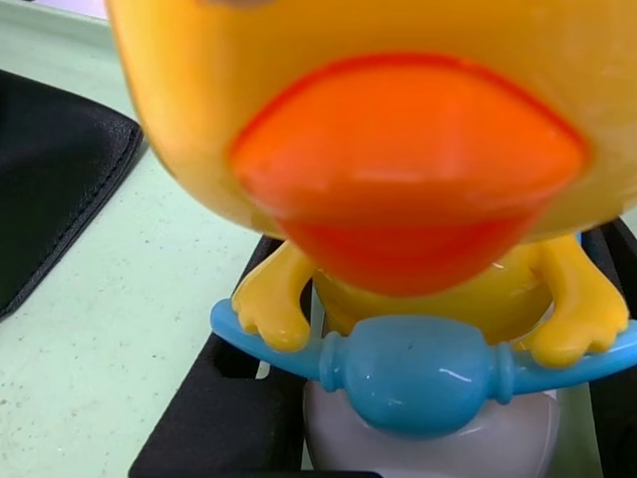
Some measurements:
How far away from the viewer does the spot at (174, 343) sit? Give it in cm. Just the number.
12.8

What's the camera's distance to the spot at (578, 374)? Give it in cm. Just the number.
7.9

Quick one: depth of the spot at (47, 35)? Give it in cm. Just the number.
21.4

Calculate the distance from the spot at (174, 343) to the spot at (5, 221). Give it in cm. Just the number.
6.0

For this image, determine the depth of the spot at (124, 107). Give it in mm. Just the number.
186

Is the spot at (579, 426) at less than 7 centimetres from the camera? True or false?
False.

